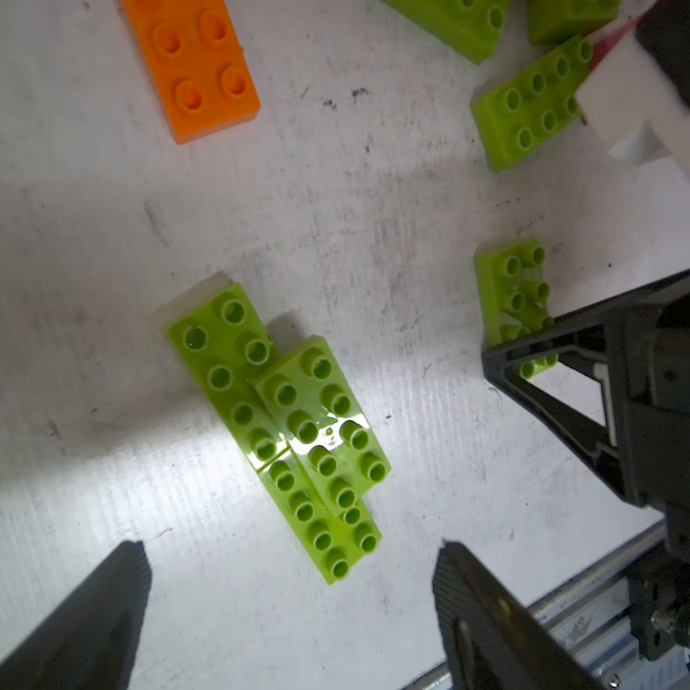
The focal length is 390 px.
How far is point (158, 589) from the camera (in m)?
0.154
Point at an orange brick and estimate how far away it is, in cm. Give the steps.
Location: (190, 65)
Edge pixels: (149, 73), (238, 40)
Apparent size = sqrt((238 - 149)^2 + (73 - 40)^2) = 95 px
True size ≈ 3.1 cm
Distance = focal length * true size / apparent size = 390 * 3.1 / 95 = 12.7 cm
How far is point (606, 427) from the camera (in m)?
0.147
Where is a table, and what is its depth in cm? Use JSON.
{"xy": [421, 299], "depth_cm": 17.7}
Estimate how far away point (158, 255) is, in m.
0.138
